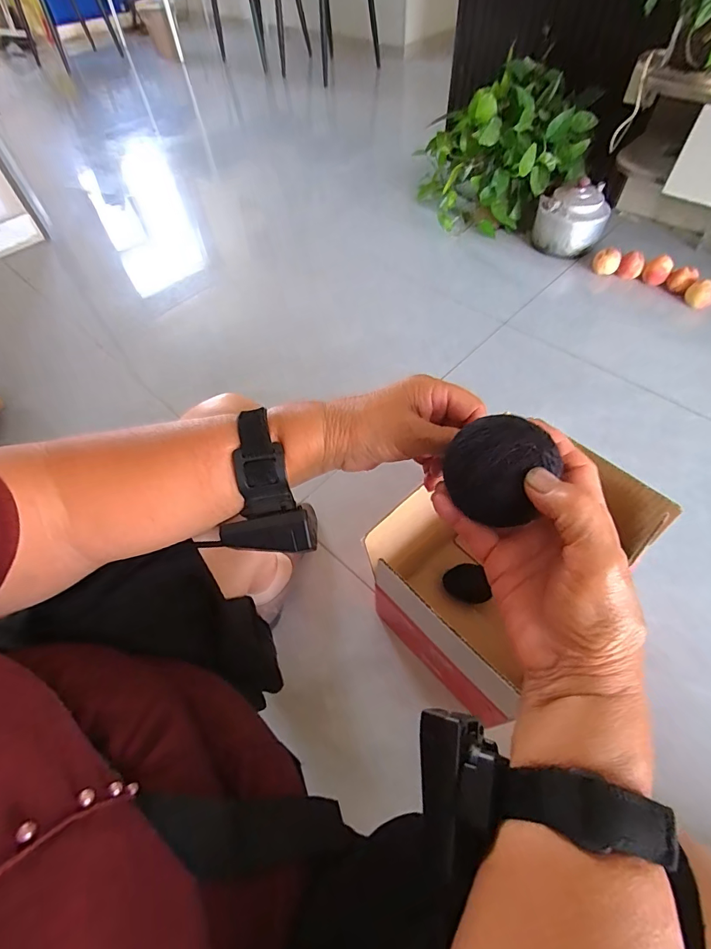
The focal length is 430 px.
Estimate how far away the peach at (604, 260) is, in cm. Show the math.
Edge pixels: (591, 261), (621, 261)
Physical size ≈ 8.9 cm
Size in the image = 621 - 591 = 30 px
Depth = focal length · physical size / size in the image = 430 · 8.9 / 30 = 127.6 cm
